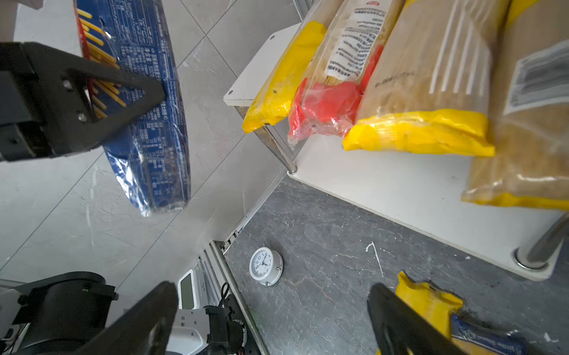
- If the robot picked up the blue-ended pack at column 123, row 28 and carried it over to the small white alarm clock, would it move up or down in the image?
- down
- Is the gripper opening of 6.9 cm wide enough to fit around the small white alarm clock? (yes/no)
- no
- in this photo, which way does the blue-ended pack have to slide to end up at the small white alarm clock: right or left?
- right
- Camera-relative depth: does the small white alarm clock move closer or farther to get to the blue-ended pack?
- closer
